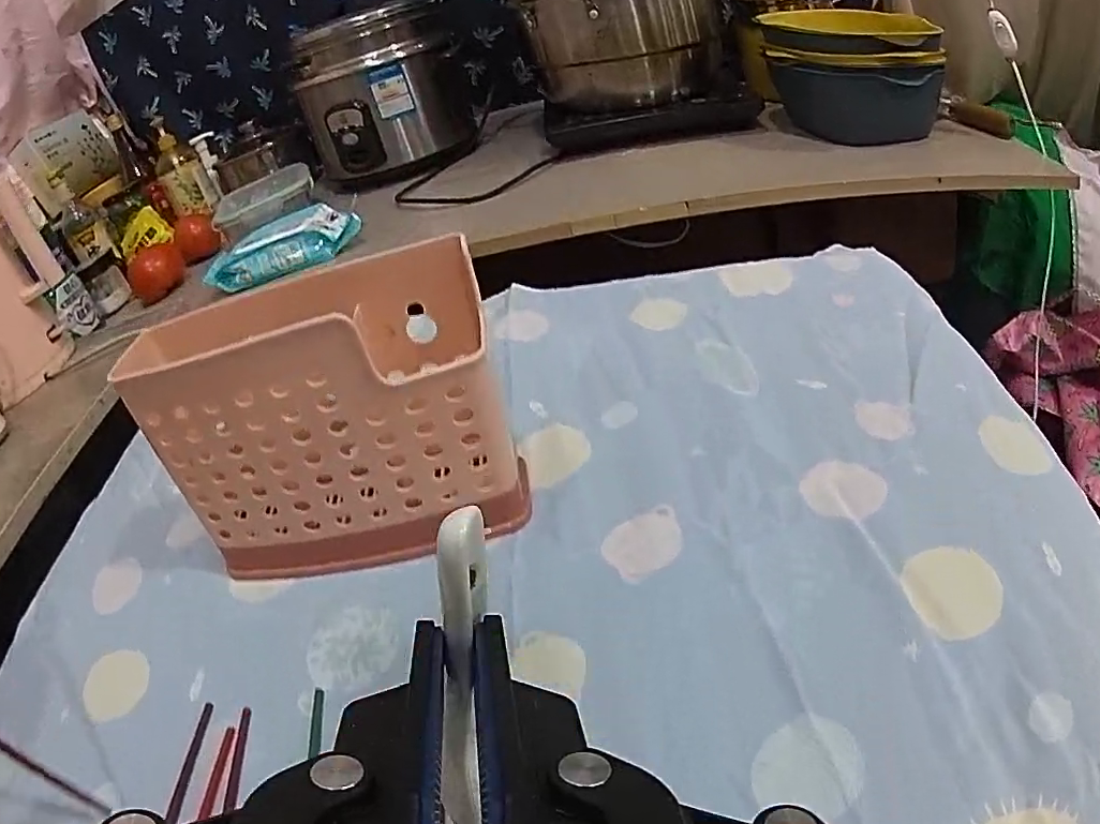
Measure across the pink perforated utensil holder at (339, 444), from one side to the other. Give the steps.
True size ≈ 16.0 cm
Opposite edges: (281, 281), (356, 568)
Apparent size = √((356 - 281)² + (568 - 281)²) = 297 px
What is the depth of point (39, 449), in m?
0.54
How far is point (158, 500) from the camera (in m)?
0.47
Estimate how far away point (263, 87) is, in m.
1.07
